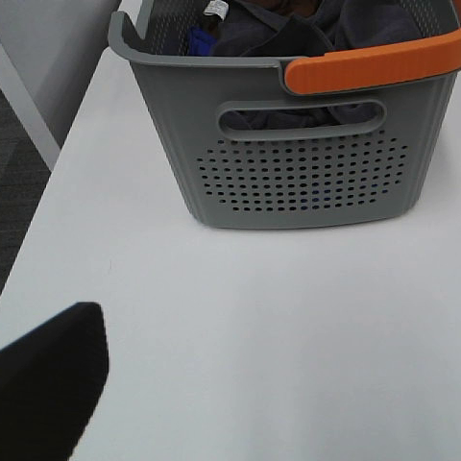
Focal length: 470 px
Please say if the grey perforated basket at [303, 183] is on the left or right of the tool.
right

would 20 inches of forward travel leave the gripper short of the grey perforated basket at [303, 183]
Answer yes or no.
no

